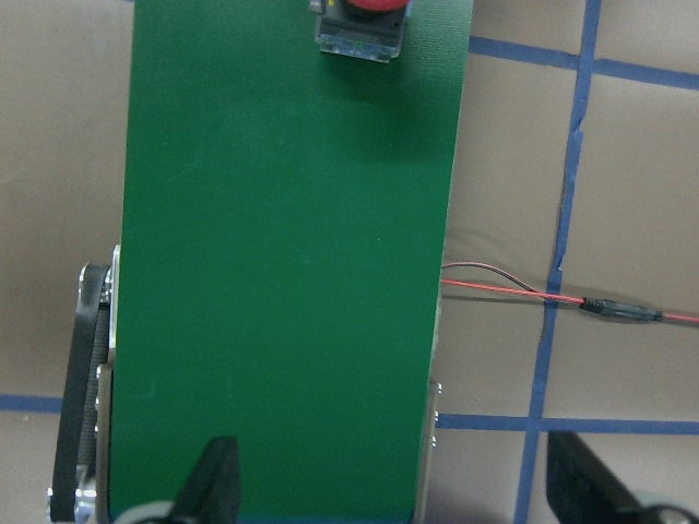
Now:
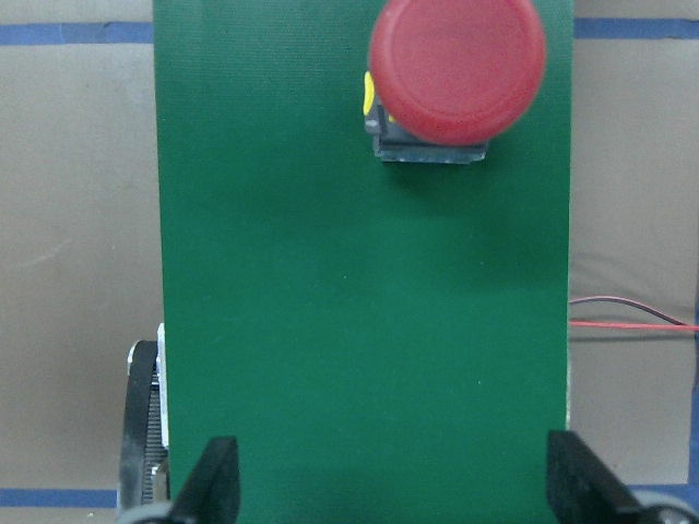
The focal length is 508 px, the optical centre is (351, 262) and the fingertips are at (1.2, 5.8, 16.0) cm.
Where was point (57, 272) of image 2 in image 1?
[12, 197]
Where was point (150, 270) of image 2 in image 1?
[99, 204]
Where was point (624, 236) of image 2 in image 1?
[498, 218]
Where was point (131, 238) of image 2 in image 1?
[85, 173]
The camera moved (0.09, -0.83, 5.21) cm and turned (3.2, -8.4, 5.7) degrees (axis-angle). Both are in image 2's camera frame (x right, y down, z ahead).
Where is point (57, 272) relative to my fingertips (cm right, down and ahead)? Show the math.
Match in image 1: (12, 197)
Lens distortion: small
With the camera's turn undone = (12, 197) rotated by (-3.2, 8.4, -5.7) degrees = (109, 257)
Parallax in x = 109 − 57 = 52 px
Pixels from centre = 109 − 351 = -242 px
Depth = (focal length × move right − pixels from centre × move ahead) ÷ parallax = (508 × 0.09 − (-242) × 5.21) ÷ 52 = (45.72 − (-1260.82)) ÷ 52 = 1306.54 ÷ 52 = 25.1 cm
Right of the camera = (x − centre x) × depth ÷ focal length = (57 − 351) × 25.1 ÷ 508 = -14.5 cm
Down from the camera = (y − centre y) × depth ÷ focal length = (272 − 262) × 25.1 ÷ 508 = 0.5 cm
From the fingertips = (right, down, depth) − fingertips = (-14.5, 0.5, 25.1) − (1.2, 5.8, 16.0) = (-15.7, -5.3, 9.1) cm
Between the fingers? no
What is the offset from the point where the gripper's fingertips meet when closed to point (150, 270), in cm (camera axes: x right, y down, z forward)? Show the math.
Match in image 1: (99, 204)
Lens distortion: small
With the camera's turn undone = (99, 204) rotated by (-3.2, 8.4, -5.7) degrees = (184, 255)
Parallax in x = 184 − 150 = 34 px
Pixels from centre = 184 − 351 = -167 px
Depth = (focal length × move right − pixels from centre × move ahead) ÷ parallax = (508 × 0.09 − (-167) × 5.21) ÷ 34 = (45.72 − (-870.07)) ÷ 34 = 915.79 ÷ 34 = 26.9 cm
Right of the camera = (x − centre x) × depth ÷ focal length = (150 − 351) × 26.9 ÷ 508 = -10.6 cm
Down from the camera = (y − centre y) × depth ÷ focal length = (270 − 262) × 26.9 ÷ 508 = 0.4 cm
From the fingertips = (right, down, depth) − fingertips = (-10.6, 0.4, 26.9) − (1.2, 5.8, 16.0) = (-11.8, -5.4, 10.9) cm
Between the fingers? no
